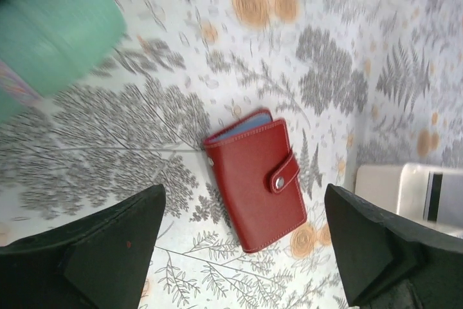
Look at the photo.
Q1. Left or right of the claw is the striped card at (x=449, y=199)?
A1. Right!

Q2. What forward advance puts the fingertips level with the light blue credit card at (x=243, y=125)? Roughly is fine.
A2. About 9 centimetres, forward only.

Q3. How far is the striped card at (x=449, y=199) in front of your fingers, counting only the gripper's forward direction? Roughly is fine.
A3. I'd say 16 centimetres.

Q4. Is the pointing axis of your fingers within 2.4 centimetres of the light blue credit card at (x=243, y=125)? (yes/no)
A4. No

